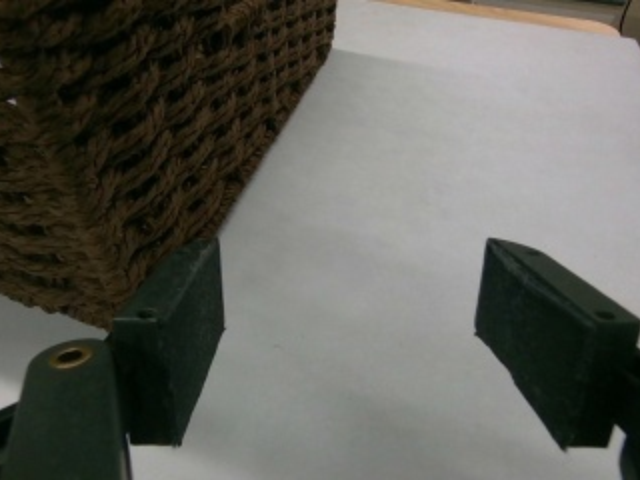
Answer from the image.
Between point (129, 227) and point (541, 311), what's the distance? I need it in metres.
Approximately 0.105 m.
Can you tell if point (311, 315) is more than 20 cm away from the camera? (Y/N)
N.
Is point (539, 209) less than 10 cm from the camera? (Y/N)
N.
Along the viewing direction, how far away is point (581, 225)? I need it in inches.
Its depth is about 7.6 in.
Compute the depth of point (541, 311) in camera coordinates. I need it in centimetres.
About 7.8 cm from the camera.
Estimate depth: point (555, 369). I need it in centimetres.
Roughly 7.4 cm from the viewpoint.
